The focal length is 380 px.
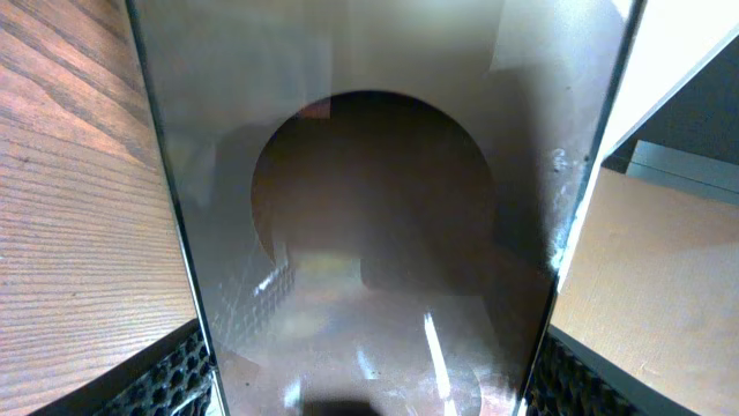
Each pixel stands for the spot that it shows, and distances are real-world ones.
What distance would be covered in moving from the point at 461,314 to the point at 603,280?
2.733 feet

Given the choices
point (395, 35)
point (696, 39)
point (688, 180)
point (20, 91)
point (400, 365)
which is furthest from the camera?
point (688, 180)

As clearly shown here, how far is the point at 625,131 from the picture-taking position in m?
0.663

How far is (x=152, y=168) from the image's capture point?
0.808ft

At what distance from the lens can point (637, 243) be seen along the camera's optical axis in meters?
0.767

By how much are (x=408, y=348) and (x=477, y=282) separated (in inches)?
0.92

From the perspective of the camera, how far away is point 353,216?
8.0 centimetres

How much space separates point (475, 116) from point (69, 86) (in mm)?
211

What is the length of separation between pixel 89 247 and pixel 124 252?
25mm

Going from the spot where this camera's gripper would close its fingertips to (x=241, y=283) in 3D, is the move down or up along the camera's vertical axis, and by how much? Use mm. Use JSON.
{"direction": "up", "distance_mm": 17}

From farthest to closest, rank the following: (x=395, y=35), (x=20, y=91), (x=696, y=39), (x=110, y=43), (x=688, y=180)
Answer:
(x=688, y=180) > (x=696, y=39) > (x=110, y=43) > (x=20, y=91) > (x=395, y=35)

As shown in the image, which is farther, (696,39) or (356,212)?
(696,39)

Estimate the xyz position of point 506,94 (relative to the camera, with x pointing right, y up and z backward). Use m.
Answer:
(0.026, 0.022, -0.072)

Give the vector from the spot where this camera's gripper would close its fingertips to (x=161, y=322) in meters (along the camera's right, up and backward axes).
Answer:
(-0.174, -0.061, -0.212)

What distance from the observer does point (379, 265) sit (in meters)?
0.084

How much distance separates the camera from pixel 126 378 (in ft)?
0.213

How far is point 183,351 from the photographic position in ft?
0.272

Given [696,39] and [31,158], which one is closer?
[31,158]

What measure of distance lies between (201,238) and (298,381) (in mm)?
43

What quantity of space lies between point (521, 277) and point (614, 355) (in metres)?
0.839

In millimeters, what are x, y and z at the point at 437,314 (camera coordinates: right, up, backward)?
(15, -25, -87)

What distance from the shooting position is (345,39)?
7.0 cm

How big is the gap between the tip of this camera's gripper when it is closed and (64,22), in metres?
0.204

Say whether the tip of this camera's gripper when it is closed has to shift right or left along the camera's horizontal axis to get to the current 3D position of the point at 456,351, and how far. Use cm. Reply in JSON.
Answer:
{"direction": "right", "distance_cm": 2.1}

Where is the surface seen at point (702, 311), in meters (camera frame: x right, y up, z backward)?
(0.630, -0.197, -0.709)

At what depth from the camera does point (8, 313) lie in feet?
0.659

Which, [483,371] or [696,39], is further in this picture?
[696,39]
